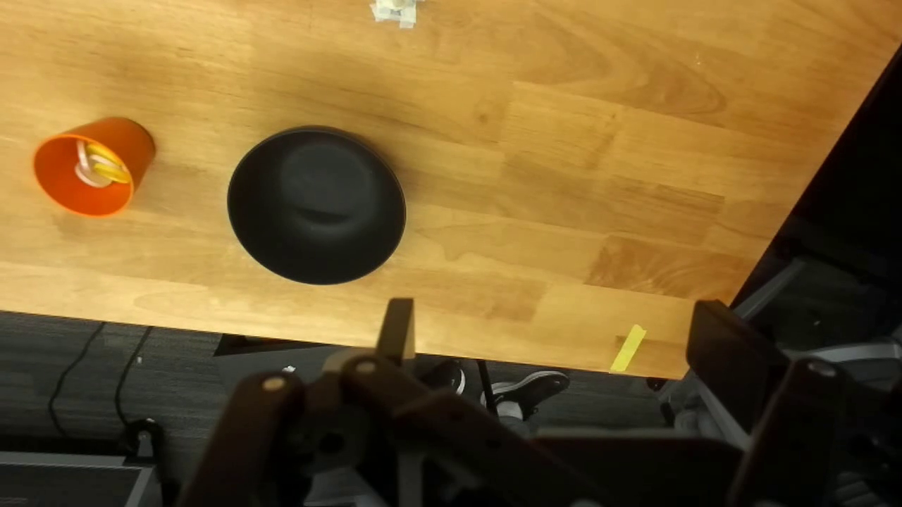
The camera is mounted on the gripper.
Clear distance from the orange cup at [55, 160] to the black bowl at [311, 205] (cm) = 7.2 cm
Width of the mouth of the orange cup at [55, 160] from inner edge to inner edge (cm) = 7.2 cm
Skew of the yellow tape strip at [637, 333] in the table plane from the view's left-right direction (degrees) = 76°
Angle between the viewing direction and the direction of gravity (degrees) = 33°
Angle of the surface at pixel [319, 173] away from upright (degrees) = 88°
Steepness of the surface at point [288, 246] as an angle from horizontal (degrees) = 59°
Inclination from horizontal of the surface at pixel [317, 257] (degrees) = 62°
